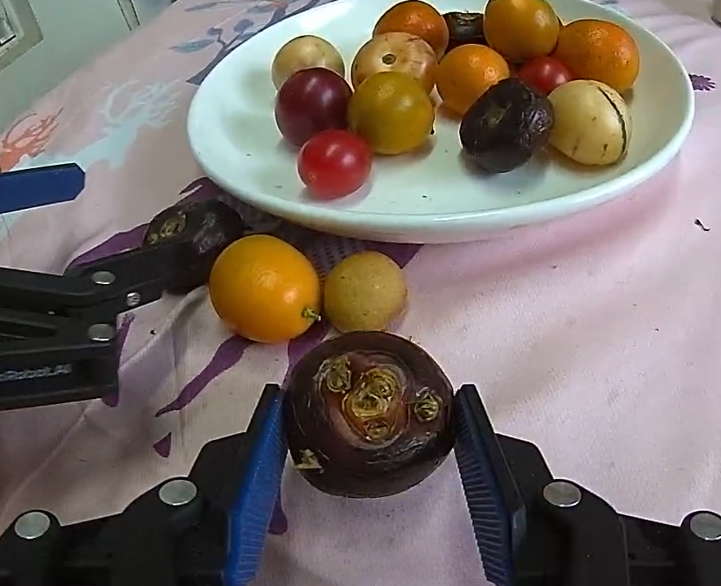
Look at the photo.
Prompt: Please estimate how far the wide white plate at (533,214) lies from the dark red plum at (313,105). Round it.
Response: 12 cm

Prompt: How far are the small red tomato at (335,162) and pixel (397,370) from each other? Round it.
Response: 10 cm

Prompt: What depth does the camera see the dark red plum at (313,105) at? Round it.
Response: 22 cm

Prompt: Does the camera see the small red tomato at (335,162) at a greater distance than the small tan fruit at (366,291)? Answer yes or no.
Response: yes

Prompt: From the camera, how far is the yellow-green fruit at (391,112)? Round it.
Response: 20 cm

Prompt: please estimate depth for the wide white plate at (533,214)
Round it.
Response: 15 cm

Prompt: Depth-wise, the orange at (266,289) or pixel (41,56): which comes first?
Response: the orange at (266,289)

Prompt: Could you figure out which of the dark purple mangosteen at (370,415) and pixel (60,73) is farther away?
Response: pixel (60,73)

